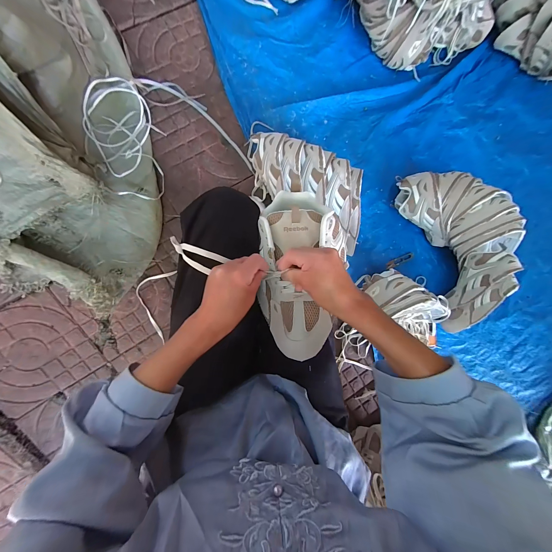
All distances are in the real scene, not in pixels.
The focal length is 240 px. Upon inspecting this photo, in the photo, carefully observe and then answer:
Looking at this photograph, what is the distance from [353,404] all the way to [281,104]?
3.132ft

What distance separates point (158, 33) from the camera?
0.688m

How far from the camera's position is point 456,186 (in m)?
0.659

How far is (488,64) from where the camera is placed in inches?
33.34

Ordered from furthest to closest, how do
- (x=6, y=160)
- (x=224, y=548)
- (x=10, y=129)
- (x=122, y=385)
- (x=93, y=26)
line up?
(x=93, y=26)
(x=6, y=160)
(x=10, y=129)
(x=122, y=385)
(x=224, y=548)

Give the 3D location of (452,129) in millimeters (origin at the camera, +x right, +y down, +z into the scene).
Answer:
(600, -497, 824)

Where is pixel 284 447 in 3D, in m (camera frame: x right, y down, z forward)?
(0.011, 0.219, 0.310)

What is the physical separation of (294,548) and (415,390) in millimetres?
192

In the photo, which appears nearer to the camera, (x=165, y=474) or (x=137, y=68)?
(x=165, y=474)

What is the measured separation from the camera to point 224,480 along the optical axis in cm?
23.9

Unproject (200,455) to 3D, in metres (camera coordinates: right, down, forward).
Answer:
(-0.094, 0.223, 0.301)

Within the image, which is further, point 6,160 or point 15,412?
point 15,412

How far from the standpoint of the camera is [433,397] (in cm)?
26.8

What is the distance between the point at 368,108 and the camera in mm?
781

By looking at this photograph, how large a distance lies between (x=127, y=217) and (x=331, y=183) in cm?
54.5

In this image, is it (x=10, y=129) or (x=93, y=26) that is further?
(x=93, y=26)

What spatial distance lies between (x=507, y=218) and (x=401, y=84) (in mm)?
539

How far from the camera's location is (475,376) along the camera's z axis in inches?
32.29

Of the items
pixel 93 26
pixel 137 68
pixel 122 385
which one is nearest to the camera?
pixel 122 385

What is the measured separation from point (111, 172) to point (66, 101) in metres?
0.170

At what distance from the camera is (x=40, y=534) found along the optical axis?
19.4 cm

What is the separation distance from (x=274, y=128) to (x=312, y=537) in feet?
2.812

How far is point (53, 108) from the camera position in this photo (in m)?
0.570
